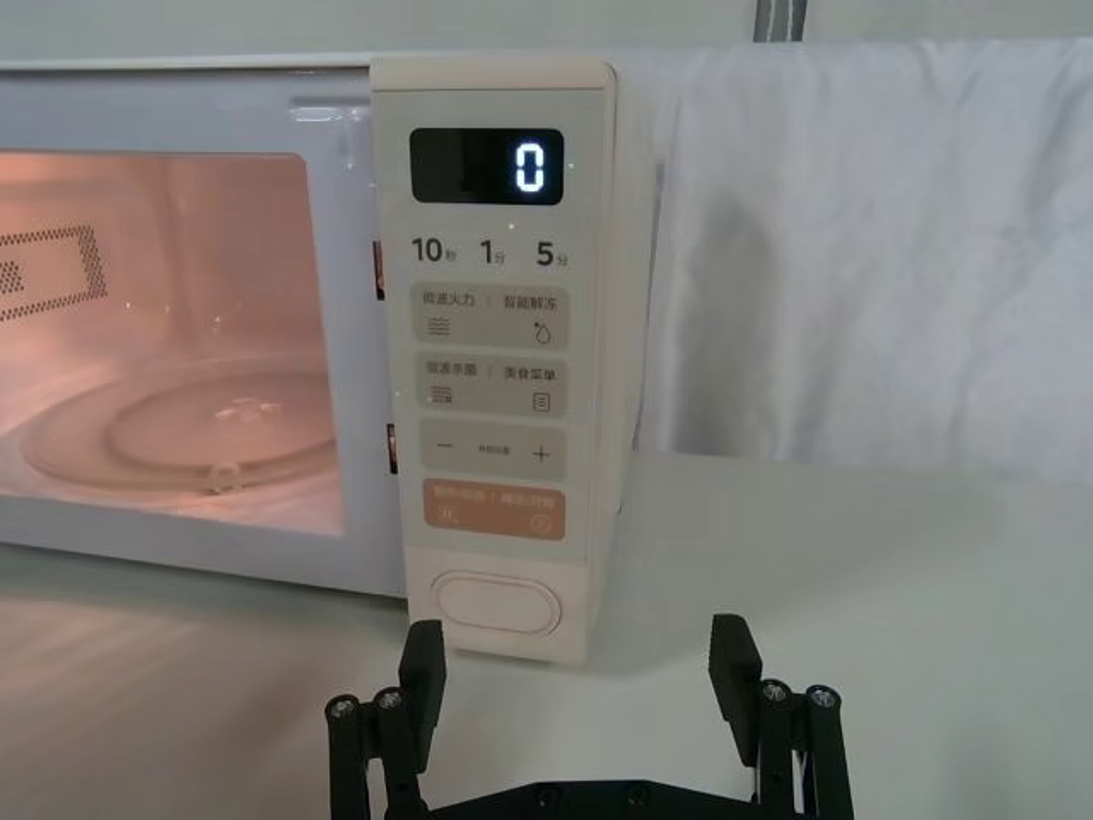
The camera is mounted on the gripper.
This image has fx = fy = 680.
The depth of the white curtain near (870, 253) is 53.1 cm.
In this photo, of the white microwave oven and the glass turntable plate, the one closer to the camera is the white microwave oven.
